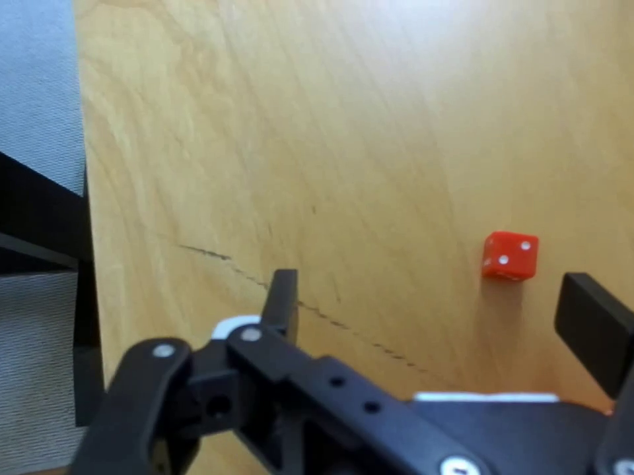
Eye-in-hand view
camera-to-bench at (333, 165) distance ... 19.6 cm.
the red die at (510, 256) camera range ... 16.7 cm.
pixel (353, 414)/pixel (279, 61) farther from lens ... Pixel (279, 61).
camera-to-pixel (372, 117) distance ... 19.9 cm.
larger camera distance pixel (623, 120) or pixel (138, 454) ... Pixel (623, 120).
